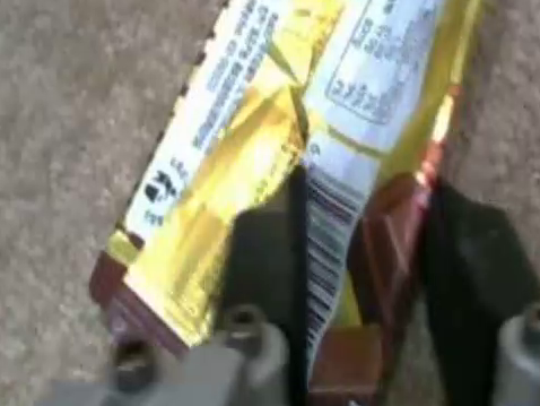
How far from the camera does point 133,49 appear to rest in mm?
161

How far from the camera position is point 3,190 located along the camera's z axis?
0.537ft

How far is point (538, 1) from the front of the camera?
0.417 feet

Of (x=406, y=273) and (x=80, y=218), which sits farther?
(x=80, y=218)

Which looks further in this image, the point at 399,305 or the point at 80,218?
the point at 80,218

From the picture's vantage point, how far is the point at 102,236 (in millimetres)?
150

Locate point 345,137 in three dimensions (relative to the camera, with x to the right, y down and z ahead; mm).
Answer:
(18, -12, 130)

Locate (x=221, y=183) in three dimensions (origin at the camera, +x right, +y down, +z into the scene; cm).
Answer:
(-1.1, -0.3, 13.4)

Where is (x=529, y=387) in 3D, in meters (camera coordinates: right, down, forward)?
(0.038, 0.020, 0.078)

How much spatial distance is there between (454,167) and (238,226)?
52 mm

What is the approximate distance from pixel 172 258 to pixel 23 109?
71mm

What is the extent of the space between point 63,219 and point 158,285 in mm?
42

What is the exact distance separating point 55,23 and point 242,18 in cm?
6.4

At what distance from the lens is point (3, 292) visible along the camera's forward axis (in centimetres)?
15.5

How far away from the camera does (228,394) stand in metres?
0.071

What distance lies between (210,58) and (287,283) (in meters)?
0.069

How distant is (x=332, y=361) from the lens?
111mm

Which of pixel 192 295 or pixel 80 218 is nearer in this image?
pixel 192 295

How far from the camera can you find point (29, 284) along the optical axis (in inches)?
6.04

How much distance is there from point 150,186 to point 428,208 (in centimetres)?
7.1

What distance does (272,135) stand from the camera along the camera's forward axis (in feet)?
0.442
